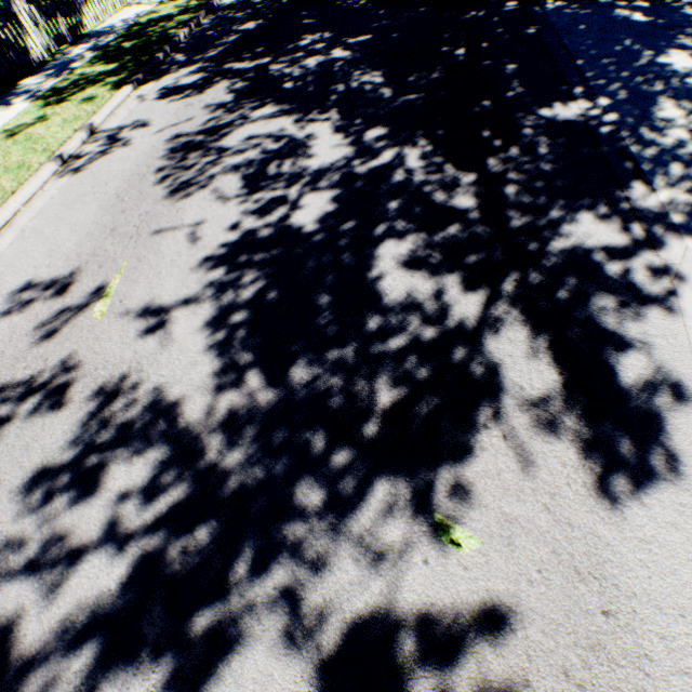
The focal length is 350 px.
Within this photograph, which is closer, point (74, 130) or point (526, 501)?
point (526, 501)

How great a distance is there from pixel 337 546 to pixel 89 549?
6.32ft

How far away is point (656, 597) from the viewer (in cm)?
224

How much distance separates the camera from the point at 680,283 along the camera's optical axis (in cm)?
354

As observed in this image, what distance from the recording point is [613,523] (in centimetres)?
248

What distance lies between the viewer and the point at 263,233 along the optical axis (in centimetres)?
458

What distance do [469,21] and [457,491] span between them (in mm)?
10661

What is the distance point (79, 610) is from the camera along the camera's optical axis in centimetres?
245

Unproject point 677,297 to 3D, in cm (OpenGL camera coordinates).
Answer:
(331, 48, -345)

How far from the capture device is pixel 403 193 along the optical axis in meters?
4.79

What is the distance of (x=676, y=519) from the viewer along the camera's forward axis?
246 centimetres

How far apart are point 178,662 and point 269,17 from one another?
13724mm

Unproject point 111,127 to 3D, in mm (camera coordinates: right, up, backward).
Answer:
(-4614, 4316, -6820)

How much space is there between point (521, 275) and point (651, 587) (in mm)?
2809

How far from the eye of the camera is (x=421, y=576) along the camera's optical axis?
7.88ft

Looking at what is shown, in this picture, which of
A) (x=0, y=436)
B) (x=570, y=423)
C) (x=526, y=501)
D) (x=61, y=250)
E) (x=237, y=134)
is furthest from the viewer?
(x=237, y=134)

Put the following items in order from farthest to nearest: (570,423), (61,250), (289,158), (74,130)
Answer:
(74,130)
(289,158)
(61,250)
(570,423)

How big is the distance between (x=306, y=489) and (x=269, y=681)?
3.75 feet

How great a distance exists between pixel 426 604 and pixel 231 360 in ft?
8.57

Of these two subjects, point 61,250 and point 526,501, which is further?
point 61,250

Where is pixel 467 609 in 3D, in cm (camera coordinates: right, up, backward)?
(80, -174, -228)

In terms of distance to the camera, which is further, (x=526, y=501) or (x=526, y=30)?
(x=526, y=30)

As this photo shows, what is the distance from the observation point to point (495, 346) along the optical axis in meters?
3.34
